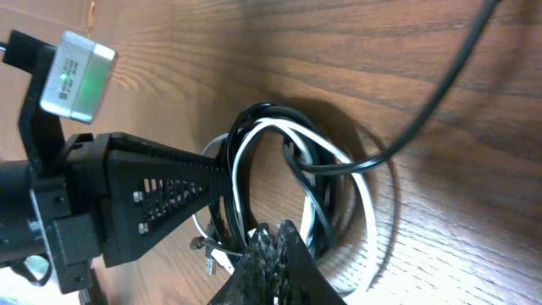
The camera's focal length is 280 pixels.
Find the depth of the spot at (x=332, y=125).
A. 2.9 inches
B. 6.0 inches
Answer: B
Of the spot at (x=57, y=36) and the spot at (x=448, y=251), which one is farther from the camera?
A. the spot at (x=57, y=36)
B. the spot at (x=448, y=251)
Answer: A
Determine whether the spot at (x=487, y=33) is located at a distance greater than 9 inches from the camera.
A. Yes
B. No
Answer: B
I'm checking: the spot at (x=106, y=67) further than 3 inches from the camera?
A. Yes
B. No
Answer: A
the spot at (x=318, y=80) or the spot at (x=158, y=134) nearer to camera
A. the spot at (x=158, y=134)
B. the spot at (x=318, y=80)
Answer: B
